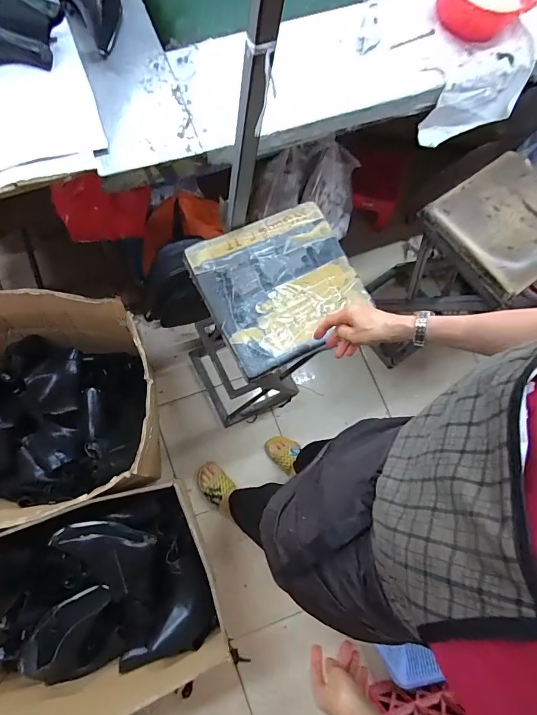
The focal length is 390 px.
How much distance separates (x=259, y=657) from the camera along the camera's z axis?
1.150 meters

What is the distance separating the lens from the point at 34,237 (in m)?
1.371

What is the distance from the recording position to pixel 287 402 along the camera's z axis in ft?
4.683

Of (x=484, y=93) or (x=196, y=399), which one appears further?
(x=196, y=399)

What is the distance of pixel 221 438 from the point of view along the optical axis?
136.9 centimetres

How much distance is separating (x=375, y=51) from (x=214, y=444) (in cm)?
110.9

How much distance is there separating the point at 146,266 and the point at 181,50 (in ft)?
1.579

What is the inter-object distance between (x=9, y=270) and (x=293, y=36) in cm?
122.7

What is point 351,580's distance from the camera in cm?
46.9

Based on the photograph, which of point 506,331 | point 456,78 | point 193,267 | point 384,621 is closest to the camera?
point 384,621

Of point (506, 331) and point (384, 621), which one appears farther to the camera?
point (506, 331)

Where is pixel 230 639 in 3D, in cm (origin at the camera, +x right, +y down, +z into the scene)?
(-13.1, 90.6, 115.9)

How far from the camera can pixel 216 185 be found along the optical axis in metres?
1.061

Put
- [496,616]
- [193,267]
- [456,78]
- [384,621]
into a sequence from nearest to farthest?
[496,616]
[384,621]
[193,267]
[456,78]

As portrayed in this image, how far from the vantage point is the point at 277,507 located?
686 mm

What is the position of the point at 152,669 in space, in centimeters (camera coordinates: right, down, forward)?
(-26.1, 69.1, 76.5)

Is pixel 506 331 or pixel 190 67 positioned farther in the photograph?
pixel 190 67

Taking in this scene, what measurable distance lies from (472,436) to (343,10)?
37.01 inches

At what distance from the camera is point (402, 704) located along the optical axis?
1089 mm

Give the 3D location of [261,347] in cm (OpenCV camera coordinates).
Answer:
(-2.6, -1.4, 77.3)

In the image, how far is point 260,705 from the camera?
43.70 inches

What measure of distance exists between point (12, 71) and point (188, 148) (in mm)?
353

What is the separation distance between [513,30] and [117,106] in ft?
2.631
